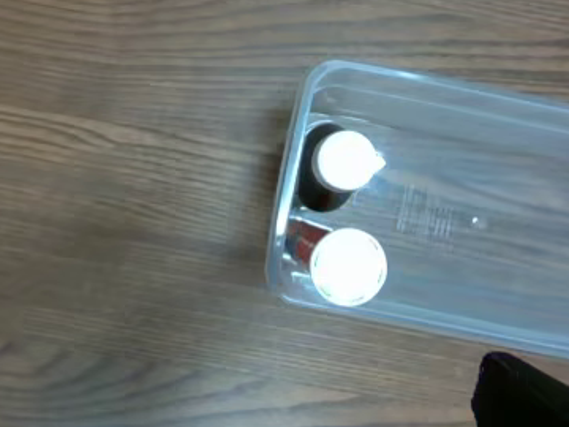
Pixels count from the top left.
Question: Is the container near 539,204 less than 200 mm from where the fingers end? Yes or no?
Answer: no

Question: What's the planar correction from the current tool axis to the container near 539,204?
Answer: right by 229 mm, down by 103 mm

